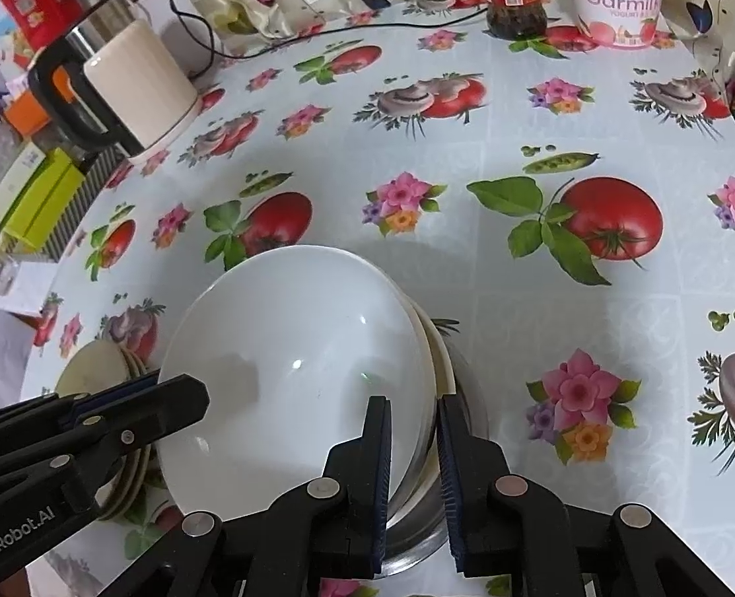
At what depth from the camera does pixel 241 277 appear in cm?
15.7

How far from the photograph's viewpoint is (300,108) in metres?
0.396

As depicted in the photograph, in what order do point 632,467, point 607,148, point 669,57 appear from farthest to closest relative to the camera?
point 669,57 → point 607,148 → point 632,467

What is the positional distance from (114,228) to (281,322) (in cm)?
40.4

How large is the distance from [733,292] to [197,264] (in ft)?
1.289

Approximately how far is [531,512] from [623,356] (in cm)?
14.9

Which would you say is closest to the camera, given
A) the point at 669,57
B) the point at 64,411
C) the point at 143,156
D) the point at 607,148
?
the point at 64,411

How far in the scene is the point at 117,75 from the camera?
1.280 ft

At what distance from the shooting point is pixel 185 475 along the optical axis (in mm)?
139

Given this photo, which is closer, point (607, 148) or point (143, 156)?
point (607, 148)

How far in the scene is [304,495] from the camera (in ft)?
0.250

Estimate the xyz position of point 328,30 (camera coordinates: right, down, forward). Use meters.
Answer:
(-0.066, -0.391, 0.501)

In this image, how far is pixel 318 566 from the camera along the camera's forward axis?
0.066 metres

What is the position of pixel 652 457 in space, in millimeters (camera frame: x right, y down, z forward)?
(134, 77, 148)

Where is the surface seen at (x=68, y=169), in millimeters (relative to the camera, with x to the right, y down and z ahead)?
(-487, -206, 501)

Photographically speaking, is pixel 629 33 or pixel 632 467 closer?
pixel 632 467

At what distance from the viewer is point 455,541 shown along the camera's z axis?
70mm

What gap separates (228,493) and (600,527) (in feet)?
0.443

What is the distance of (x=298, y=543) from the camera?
0.062 metres

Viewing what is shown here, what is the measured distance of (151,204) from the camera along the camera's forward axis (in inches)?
16.54

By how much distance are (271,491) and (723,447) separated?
0.215 meters

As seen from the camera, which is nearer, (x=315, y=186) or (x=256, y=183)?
(x=315, y=186)

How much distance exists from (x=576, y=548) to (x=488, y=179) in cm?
24.3
